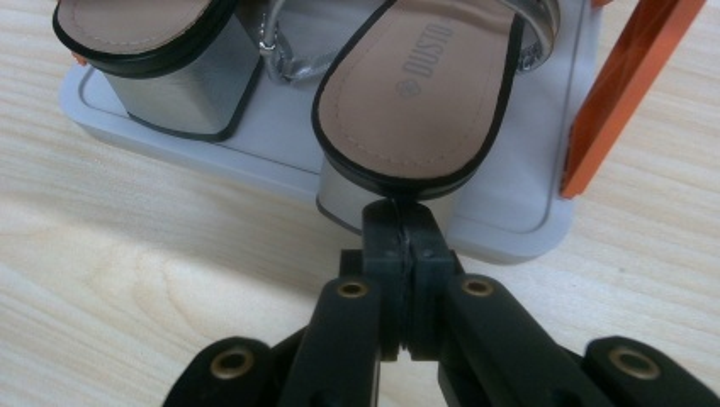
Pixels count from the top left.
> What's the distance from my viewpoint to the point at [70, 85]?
~175 mm
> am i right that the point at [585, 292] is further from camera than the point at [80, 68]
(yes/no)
no
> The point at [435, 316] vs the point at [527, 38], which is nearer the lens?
the point at [435, 316]
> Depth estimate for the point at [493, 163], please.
~160 mm
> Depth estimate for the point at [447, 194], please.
~96 mm
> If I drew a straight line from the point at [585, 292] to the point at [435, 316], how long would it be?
~109 mm
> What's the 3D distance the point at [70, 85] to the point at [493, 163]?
~201 mm
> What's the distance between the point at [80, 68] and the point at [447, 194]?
~189 mm
